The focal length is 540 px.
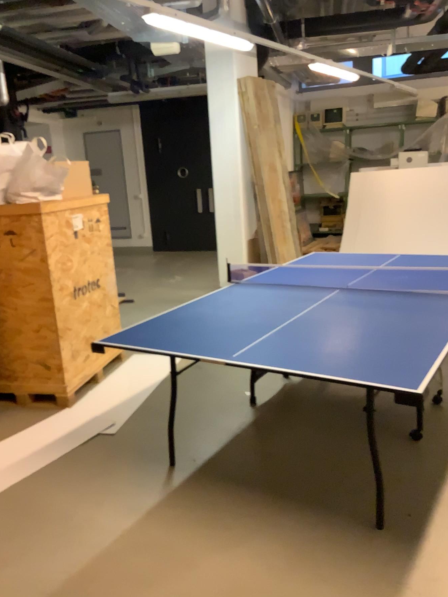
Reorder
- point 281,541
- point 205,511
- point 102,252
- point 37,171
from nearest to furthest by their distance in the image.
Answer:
point 281,541
point 205,511
point 37,171
point 102,252

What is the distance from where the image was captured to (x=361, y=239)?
5004 mm

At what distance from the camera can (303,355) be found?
219cm

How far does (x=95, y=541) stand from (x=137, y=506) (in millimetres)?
276

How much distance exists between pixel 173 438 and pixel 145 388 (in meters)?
0.81

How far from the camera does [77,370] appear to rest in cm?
386

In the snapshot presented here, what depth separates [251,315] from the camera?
111 inches

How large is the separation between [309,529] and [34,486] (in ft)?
4.57

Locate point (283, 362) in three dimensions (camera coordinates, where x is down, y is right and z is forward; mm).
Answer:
(252, 233, 2108)

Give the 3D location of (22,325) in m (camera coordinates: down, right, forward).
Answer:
(0.18, -1.35, 3.60)

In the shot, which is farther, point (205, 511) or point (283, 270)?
point (283, 270)

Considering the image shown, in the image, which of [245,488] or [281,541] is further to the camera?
[245,488]

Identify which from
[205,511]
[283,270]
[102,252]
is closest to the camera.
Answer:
[205,511]

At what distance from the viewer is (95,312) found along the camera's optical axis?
4074 millimetres

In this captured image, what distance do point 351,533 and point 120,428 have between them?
5.22ft

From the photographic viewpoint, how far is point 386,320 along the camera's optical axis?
2.58m

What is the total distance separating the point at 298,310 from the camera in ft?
9.29

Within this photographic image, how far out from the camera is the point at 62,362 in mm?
3649

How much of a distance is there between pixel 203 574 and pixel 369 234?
3652 mm

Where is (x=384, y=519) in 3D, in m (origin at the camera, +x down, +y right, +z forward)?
(0.95, 0.69, 2.32)

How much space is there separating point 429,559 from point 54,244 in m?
2.75

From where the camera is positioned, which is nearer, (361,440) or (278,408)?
(361,440)

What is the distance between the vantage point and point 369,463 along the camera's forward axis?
2.65m
